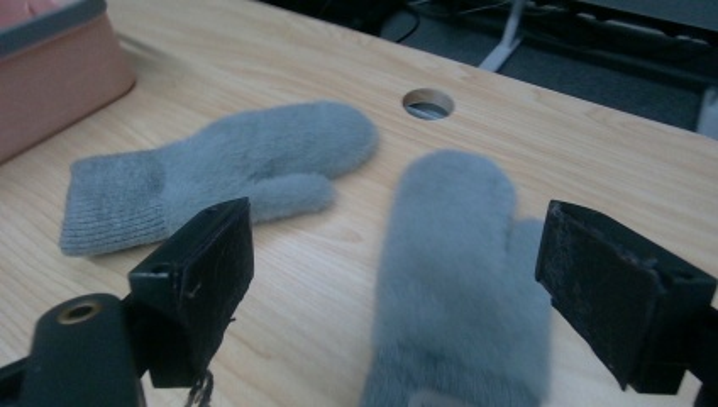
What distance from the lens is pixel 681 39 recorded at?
1.678 metres

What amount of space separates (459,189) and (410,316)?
9.3 centimetres

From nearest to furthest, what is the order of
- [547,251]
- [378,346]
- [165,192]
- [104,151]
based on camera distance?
[547,251], [378,346], [165,192], [104,151]

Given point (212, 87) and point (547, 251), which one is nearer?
point (547, 251)

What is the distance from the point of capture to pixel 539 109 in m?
0.346

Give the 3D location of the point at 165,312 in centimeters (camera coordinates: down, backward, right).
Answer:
(1.9, -6.3, -3.3)

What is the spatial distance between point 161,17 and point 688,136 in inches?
23.13

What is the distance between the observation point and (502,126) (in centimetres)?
33.1

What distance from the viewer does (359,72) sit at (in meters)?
0.389

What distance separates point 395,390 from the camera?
0.557 feet

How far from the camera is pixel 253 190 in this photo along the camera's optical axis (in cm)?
25.1

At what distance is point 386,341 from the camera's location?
0.616ft

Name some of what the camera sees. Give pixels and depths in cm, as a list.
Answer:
- pink tub (58, 58): 29.9 cm

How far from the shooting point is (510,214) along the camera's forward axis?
9.38 inches

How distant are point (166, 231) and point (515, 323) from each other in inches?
8.44

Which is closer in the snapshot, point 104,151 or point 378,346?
point 378,346

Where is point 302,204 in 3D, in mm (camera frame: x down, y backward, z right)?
(0, -258, -39)

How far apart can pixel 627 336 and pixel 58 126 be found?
0.416 metres
